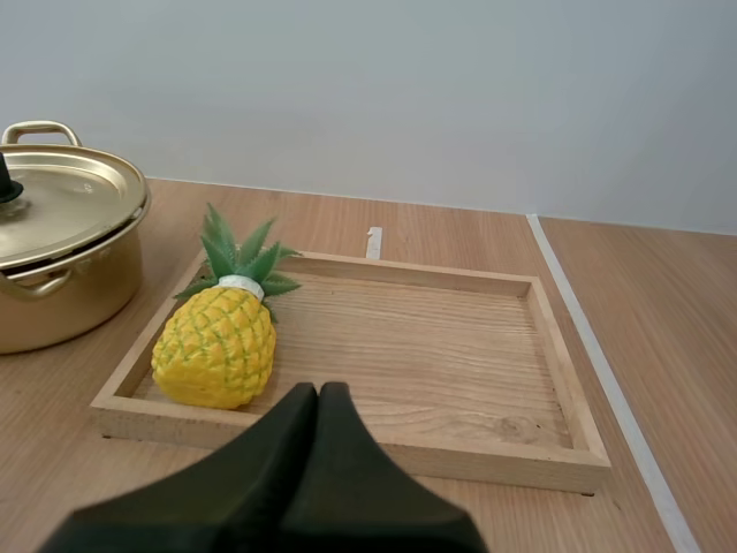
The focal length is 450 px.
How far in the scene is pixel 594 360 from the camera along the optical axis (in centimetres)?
30.9

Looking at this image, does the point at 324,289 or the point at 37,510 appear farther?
the point at 324,289

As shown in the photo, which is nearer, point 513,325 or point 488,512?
point 488,512

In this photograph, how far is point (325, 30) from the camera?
0.386 metres

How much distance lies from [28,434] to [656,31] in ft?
1.731

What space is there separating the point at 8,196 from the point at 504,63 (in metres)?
0.388

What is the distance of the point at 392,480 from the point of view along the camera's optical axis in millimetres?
67

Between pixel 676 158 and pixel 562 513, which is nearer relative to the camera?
pixel 562 513

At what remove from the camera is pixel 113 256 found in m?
0.279

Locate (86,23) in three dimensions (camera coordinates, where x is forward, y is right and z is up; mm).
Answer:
(396, -257, 230)

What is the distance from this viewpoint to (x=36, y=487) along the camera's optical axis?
0.694 feet

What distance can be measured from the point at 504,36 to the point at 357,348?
11.63 inches

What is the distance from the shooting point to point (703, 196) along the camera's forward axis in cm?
45.3

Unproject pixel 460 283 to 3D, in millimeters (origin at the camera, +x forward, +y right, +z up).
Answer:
(344, 66, -2)

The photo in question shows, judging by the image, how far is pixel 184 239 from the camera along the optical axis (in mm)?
395

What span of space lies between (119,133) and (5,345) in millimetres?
275

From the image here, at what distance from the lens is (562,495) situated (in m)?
0.228

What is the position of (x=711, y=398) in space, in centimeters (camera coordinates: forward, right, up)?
(28.8, 22.0, -7.7)

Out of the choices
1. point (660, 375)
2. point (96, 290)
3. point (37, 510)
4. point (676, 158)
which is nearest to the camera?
point (37, 510)

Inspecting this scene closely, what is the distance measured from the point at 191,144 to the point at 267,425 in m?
0.442

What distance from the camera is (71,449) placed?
228mm

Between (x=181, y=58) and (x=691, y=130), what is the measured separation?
481 millimetres

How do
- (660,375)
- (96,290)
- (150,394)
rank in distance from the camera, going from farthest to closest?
(660,375) > (96,290) > (150,394)
